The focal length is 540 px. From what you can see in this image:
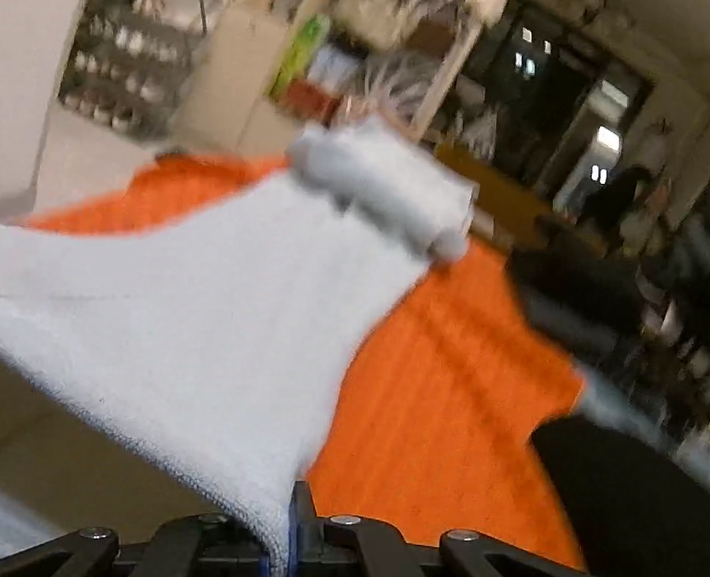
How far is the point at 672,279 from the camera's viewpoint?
780mm

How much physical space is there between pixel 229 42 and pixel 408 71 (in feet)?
3.118

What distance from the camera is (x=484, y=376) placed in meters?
0.610

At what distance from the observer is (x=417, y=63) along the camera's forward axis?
8.991 feet

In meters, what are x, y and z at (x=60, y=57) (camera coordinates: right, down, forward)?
(-0.933, -0.808, 1.516)

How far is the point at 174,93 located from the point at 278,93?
561 millimetres

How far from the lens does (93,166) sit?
2.254 m

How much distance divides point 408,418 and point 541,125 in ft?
18.130

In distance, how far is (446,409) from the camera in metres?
0.510

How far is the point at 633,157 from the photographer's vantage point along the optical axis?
523.8 cm

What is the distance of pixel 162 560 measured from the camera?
0.075 metres

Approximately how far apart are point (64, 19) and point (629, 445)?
182.6cm

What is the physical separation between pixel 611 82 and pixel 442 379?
572.9 cm

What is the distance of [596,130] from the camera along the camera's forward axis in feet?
17.336

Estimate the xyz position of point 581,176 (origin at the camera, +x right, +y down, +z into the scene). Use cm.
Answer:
(244.4, -125.6, 546.3)

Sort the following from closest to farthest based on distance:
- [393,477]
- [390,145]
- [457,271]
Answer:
[393,477] → [457,271] → [390,145]

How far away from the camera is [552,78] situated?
510.5 centimetres

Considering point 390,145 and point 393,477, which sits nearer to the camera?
point 393,477

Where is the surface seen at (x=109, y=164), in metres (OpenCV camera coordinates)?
(-1.126, -0.616, 2.349)

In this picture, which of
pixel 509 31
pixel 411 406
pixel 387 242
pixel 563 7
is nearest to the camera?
pixel 411 406

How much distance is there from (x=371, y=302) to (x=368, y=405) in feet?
0.419

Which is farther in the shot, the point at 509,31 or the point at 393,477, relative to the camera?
the point at 509,31

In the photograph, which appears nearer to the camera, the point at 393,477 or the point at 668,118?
the point at 393,477
